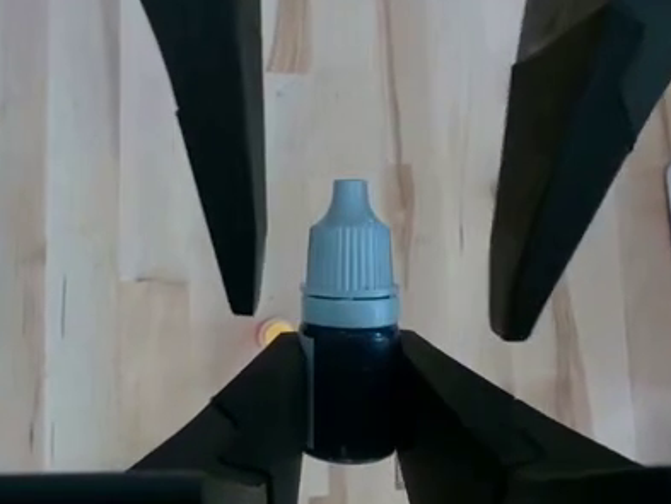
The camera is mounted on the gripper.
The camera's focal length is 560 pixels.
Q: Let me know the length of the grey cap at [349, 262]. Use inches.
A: 1.0
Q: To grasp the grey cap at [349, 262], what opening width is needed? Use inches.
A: 0.6
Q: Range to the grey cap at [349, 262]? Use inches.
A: 3.7
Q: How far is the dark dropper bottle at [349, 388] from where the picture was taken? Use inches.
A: 3.6
